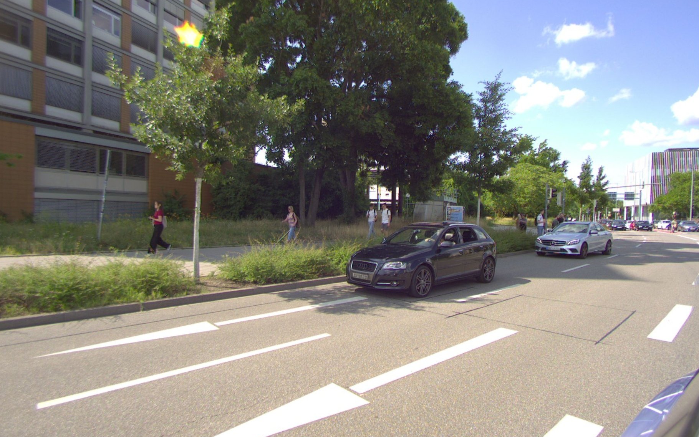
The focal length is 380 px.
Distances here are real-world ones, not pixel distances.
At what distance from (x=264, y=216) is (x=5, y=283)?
19.9 metres

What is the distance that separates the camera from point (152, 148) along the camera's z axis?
7.60 metres

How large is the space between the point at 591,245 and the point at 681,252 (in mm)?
5593

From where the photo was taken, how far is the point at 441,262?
7.92 meters

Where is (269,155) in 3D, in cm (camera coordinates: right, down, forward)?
(-384, -291, 1842)

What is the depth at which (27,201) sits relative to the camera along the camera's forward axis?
17.8m

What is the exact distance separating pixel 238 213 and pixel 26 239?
15.3 m

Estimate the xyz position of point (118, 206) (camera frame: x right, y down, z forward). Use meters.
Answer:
(-13.11, -0.63, 21.72)

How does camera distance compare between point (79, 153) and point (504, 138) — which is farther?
point (79, 153)

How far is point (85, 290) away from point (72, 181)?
17.3m

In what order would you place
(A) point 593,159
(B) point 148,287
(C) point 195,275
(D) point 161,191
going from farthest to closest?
(A) point 593,159 → (D) point 161,191 → (C) point 195,275 → (B) point 148,287

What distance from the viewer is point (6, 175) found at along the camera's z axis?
56.1ft

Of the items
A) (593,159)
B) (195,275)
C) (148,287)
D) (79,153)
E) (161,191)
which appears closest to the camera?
(148,287)

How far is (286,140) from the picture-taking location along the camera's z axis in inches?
734

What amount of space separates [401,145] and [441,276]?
12.7m

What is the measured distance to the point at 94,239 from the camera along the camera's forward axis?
12.4m

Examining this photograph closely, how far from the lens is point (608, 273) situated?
10.4 meters

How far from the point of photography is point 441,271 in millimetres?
7822

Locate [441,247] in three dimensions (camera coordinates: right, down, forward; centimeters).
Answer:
(193, 58, 797)

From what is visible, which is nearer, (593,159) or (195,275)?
(195,275)

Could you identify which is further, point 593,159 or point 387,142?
point 593,159

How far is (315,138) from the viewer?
1833 centimetres

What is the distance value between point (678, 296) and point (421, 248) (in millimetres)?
5122
